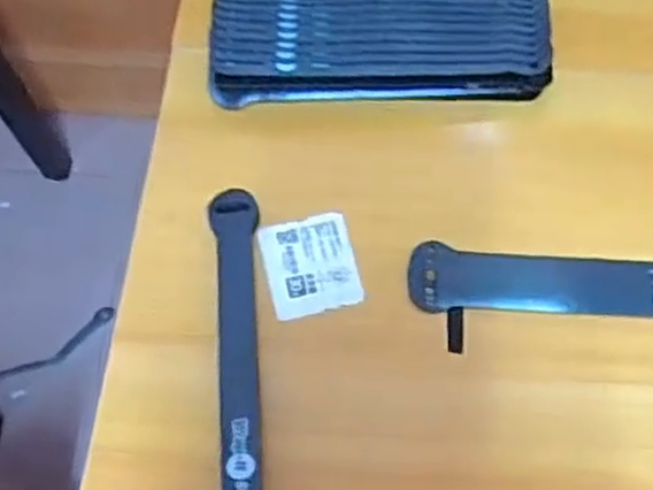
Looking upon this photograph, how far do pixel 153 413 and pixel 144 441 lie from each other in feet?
0.05

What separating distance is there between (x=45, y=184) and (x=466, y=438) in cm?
83.6

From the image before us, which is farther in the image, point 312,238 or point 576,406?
point 312,238

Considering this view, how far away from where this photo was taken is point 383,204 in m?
0.48

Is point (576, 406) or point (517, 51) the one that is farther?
point (517, 51)

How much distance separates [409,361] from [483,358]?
40 millimetres

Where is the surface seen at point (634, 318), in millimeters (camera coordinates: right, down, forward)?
(167, 39, 428)

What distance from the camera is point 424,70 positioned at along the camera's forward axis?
495mm

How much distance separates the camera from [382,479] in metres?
0.41

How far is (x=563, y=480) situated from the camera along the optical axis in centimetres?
41.2

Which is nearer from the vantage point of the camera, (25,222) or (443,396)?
(443,396)

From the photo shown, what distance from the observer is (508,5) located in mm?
499

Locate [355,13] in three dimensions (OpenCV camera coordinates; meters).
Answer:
(0.019, -0.140, 0.507)

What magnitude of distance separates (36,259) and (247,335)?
746 millimetres

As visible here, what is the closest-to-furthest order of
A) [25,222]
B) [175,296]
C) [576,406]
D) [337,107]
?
[576,406] → [175,296] → [337,107] → [25,222]

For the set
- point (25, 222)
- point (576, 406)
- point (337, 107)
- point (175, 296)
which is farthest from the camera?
point (25, 222)

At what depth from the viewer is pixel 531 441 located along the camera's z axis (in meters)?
0.42

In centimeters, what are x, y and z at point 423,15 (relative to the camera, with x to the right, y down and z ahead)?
(6.0, -13.9, 50.4)

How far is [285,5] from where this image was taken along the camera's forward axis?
51.1 cm

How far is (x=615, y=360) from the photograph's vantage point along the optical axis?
42.1 centimetres

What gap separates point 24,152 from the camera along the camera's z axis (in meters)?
1.08

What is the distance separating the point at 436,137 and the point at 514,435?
0.19 m

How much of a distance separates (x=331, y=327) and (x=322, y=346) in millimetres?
12
